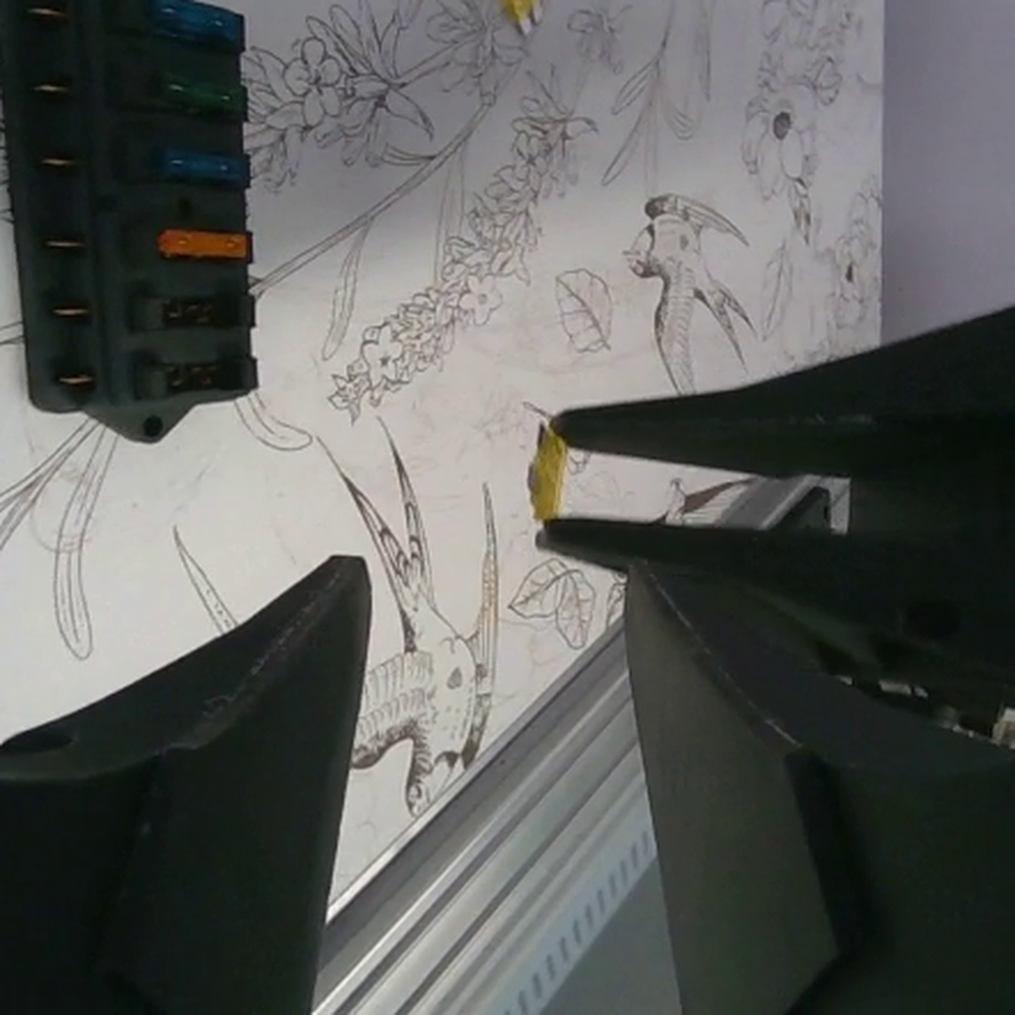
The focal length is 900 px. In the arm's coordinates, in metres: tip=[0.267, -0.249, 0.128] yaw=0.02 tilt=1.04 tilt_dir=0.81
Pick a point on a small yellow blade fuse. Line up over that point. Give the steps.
Small yellow blade fuse: at (549, 465)
Going straight down, the gripper lands at: (100, 471)
Error right in the image ≈ 0.046 m
Error up in the image ≈ 0.009 m
Image right, in the arm's axes = (cos(yaw), sin(yaw)) = (cos(0.02), sin(0.02)) = (1.000, 0.020)
Image up, in the arm's axes = (-sin(yaw), cos(yaw)) = (-0.020, 1.000)
Move = error right × image right + error up × image up = 0.046 × (1.000, 0.020) + 0.009 × (-0.020, 1.000) = (0.046, 0.010) m
New position = tip + move = (0.267, -0.249) + (0.046, 0.010) = (0.313, -0.239) m
Length of the move = √(0.046² + 0.010²) = 0.047 m
Lined up to begin with (within 0.02 m)? 0.047 ≥ 0.02, so no
